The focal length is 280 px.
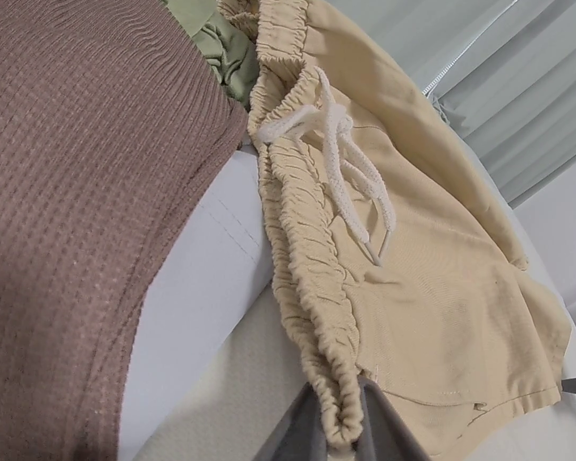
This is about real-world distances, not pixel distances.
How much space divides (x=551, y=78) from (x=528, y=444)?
5.795 ft

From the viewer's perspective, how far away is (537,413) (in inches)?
6.71

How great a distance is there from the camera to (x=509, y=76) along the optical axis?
0.975 meters

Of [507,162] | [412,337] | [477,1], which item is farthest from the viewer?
[507,162]

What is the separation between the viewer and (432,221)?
0.195 metres

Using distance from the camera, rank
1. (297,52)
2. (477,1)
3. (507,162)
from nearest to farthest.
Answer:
(297,52), (477,1), (507,162)

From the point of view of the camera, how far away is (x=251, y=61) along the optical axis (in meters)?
0.158

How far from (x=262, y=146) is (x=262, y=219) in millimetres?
40

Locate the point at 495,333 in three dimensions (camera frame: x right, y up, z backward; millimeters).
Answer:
(169, -87, -179)

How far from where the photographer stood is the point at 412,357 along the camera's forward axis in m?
0.117

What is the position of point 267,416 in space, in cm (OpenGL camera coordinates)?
(-0.9, -6.1, -8.2)

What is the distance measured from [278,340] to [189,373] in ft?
0.113

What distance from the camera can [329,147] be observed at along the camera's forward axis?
0.411 feet

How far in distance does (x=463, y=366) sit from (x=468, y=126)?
1.585 meters

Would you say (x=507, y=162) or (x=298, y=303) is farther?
(x=507, y=162)

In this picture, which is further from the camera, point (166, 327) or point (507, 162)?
point (507, 162)

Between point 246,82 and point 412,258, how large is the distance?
151 mm

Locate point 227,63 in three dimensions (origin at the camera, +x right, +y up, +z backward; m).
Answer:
(-0.039, 0.101, -0.154)

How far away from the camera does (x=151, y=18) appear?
3.94 inches

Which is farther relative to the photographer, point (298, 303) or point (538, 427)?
point (538, 427)

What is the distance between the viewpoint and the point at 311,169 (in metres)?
0.131

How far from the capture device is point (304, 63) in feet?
0.430

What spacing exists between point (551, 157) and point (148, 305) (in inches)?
89.28
